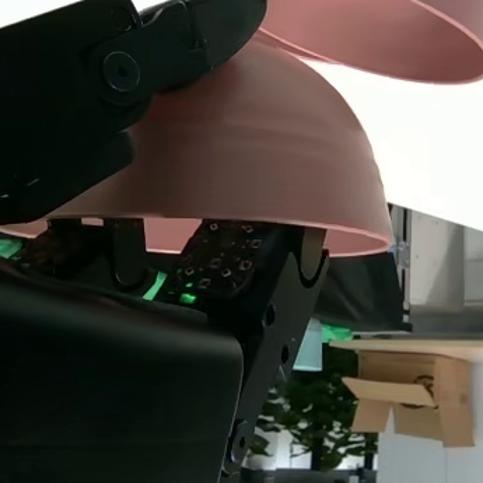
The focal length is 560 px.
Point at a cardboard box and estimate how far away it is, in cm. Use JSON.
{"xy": [424, 389], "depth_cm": 180.5}
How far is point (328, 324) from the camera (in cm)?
104.0
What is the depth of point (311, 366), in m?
0.994
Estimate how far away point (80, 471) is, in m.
0.075
